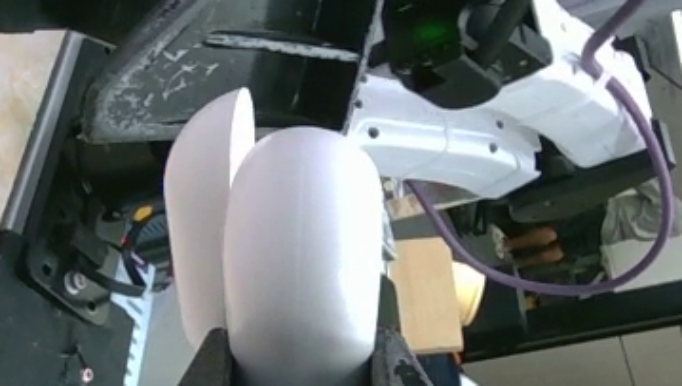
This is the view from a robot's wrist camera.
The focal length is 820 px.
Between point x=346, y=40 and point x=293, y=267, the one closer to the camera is point x=293, y=267.
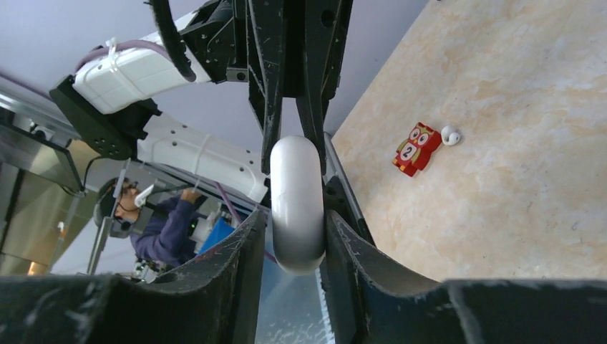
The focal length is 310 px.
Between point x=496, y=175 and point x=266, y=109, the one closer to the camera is point x=266, y=109.
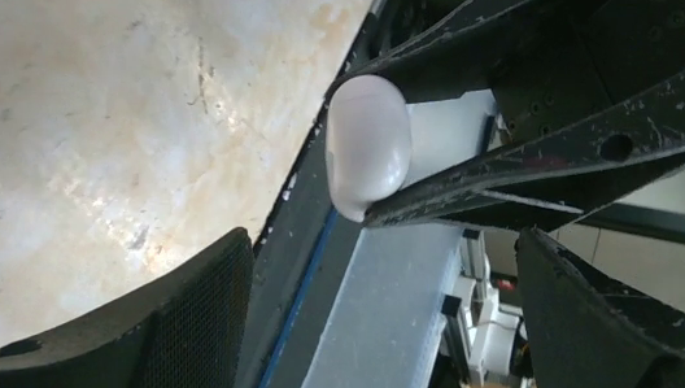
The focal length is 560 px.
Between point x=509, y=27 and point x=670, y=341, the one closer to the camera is point x=670, y=341.
